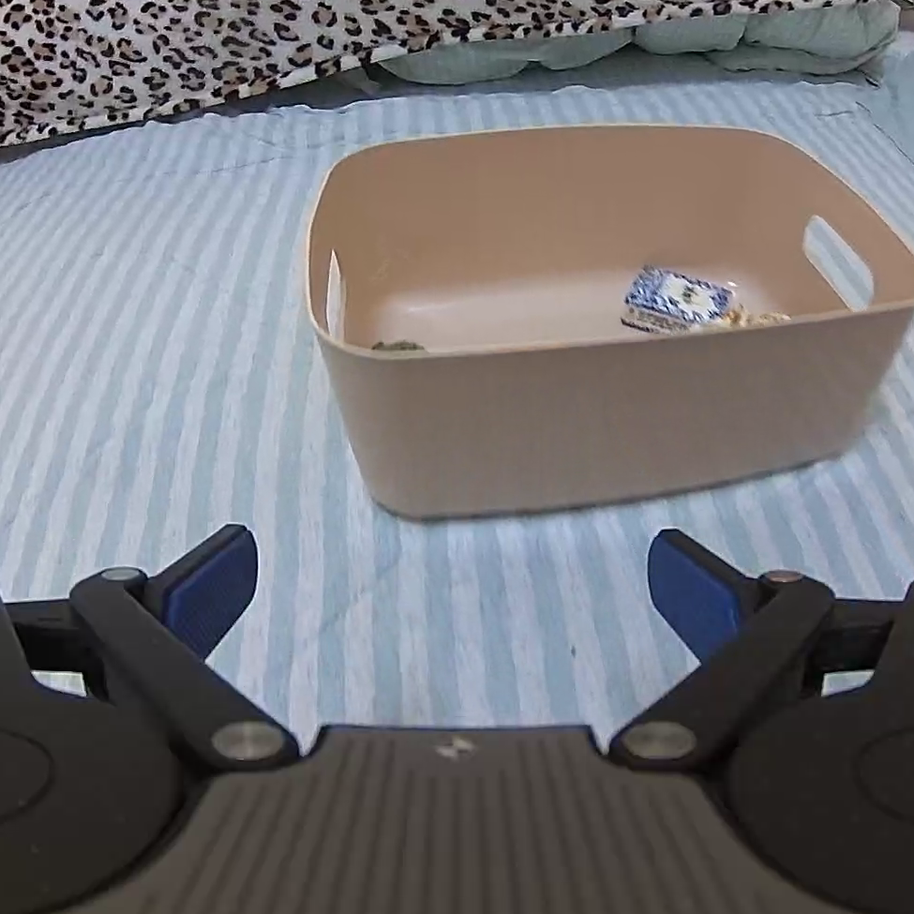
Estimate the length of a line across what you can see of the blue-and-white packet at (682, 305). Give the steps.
Real size ~ 6.5 cm
Opposite edges: (627, 294), (727, 315)
Size in pixels = sqrt((727 - 627)**2 + (315 - 294)**2) = 102 px
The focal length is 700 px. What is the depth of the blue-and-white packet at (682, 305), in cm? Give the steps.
Distance from the camera = focal length * real size / size in pixels = 700 * 6.5 / 102 = 44.6 cm
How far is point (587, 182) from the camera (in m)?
0.428
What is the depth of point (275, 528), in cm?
33.4
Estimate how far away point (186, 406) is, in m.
0.391
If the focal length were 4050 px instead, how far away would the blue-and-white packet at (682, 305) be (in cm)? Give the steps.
Distance from the camera = focal length * real size / size in pixels = 4050 * 6.5 / 102 = 258.1 cm
